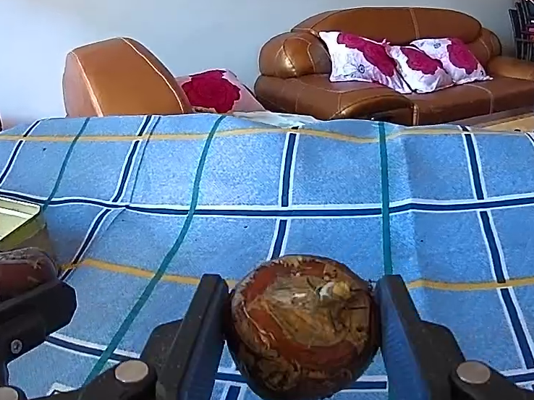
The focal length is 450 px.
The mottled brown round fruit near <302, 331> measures 1.5 in across.
